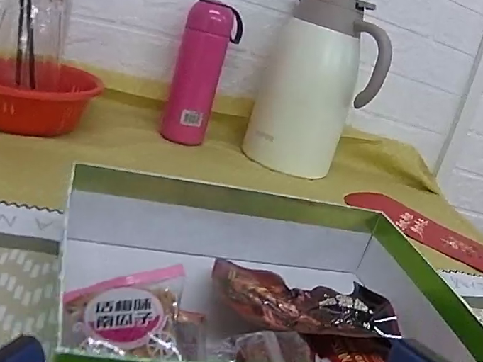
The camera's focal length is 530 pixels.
<question>width of the pink bottle at (x=211, y=19) less than 4.8 in?
(A) No
(B) Yes</question>
<answer>(B) Yes</answer>
<question>When the green box at (x=128, y=224) is moved to the red basket at (x=25, y=112), does it go right or left in the photo?
(A) right
(B) left</question>
<answer>(B) left</answer>
<question>Is the cream thermos jug at (x=301, y=108) too wide to fit between the fingers when they open to 13 in?
(A) No
(B) Yes</question>
<answer>(A) No</answer>
<question>Someone wants to drag the red basket at (x=25, y=112) to the cream thermos jug at (x=301, y=108). Do they drag it right or left in the picture?
(A) left
(B) right</question>
<answer>(B) right</answer>
<question>For the pink bottle at (x=211, y=19) to end up at the cream thermos jug at (x=301, y=108), does it shift right or left?
(A) right
(B) left</question>
<answer>(A) right</answer>
<question>To be at the green box at (x=128, y=224), must the cream thermos jug at (x=301, y=108) go farther from the camera or closer to it?
(A) farther
(B) closer</question>
<answer>(B) closer</answer>
<question>To reach the pink bottle at (x=211, y=19), which vertical direction in the picture must the green box at (x=128, y=224) travel?
(A) down
(B) up</question>
<answer>(B) up</answer>
